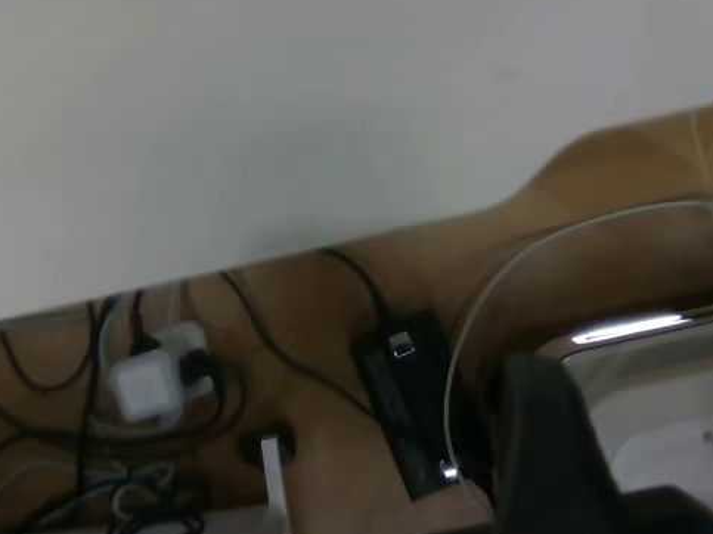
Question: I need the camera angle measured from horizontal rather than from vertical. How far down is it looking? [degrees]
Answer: 86°

